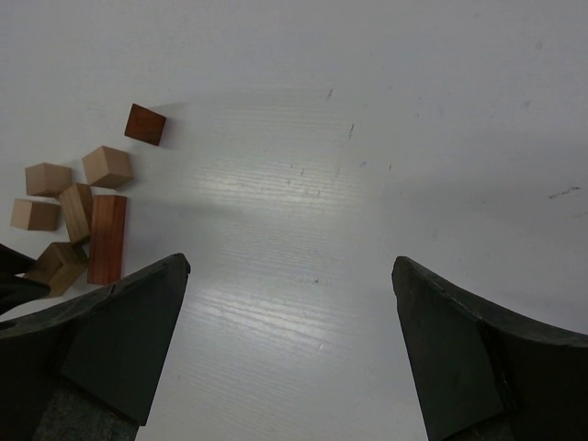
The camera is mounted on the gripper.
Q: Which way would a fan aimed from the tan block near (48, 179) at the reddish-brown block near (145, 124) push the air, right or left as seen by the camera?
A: Right.
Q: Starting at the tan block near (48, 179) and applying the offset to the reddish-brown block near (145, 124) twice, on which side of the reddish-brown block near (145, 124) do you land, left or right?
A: Right.
